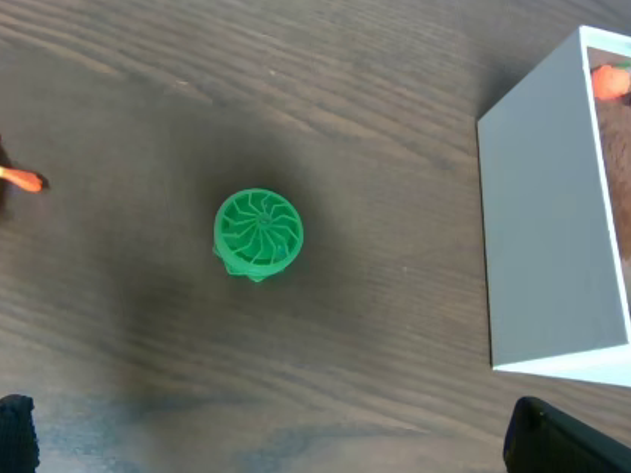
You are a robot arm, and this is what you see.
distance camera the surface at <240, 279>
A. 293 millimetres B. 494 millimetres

A

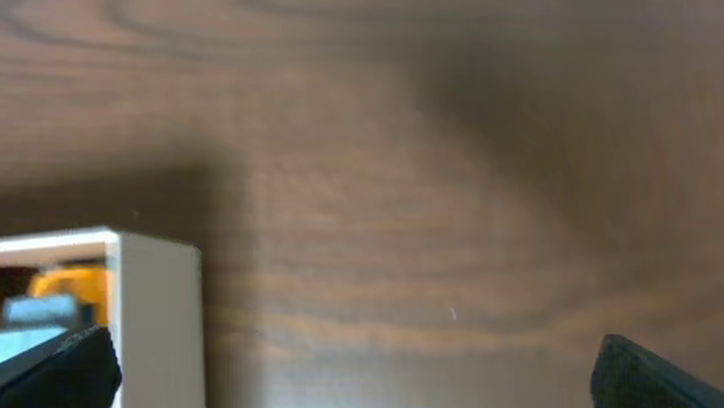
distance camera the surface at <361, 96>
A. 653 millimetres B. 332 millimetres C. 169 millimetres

B

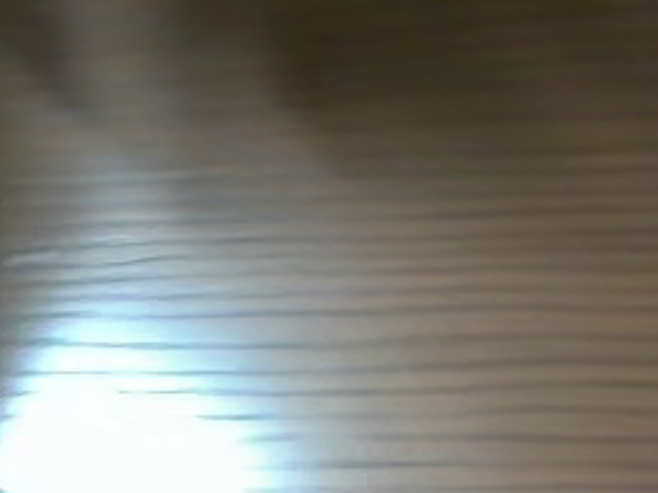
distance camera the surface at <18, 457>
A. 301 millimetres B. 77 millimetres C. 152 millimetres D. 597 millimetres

C

